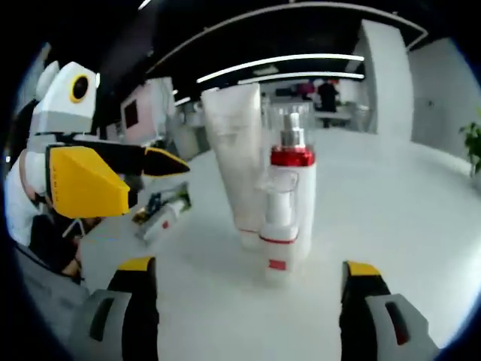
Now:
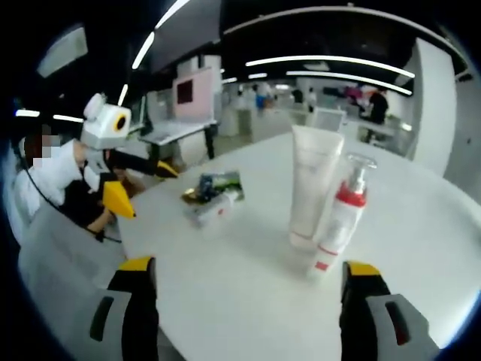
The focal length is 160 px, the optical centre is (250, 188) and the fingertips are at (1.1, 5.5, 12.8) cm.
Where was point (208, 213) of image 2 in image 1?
[152, 228]
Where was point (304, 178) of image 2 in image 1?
[227, 153]
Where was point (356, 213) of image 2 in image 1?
[305, 178]
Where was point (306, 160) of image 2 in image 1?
[222, 128]
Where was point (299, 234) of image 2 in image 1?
[245, 229]
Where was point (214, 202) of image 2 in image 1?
[157, 216]
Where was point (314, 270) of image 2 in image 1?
[272, 272]
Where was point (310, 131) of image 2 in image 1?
[217, 92]
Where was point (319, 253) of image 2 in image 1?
[269, 247]
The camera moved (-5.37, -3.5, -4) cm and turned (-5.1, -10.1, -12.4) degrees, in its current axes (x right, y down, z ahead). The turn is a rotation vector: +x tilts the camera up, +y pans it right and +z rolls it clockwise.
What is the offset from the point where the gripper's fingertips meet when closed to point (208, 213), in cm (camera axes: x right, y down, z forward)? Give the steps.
Same point in image 1: (152, 228)
Lens distortion: too large to triangulate
Estimated depth: about 29.8 cm
Right of the camera: about -8.1 cm
Down from the camera: about 4.9 cm
Offset = (right, down, depth) - fingertips = (-8.1, 4.9, 29.8) - (1.1, 5.5, 12.8) = (-9.2, -0.6, 17.0) cm
If I closed now, would that point be between the fingertips? no
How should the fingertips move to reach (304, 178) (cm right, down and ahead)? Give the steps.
Same point in image 1: (227, 153)
Lens distortion: small
Without the rotation = (227, 153) rotated by (5.1, 10.1, 12.4) degrees = (265, 137)
Disparity in y = 137 - 178 = -41 px
Pixels from centre = 137 - 188 = -51 px
Depth = (focal length * move down - pixels from centre * move ahead) / disparity = (160 * (-3.5) - (-51) * (-4)) / (-41) = (-560 - 204) / (-41) = -764 / (-41) = 18.6 cm
Right of the camera: about 6.6 cm
Down from the camera: about -1.1 cm
Offset = (right, down, depth) - fingertips = (6.6, -1.1, 18.6) - (1.1, 5.5, 12.8) = (5.5, -6.6, 5.8) cm
If I closed now, would that point be between the fingertips? no
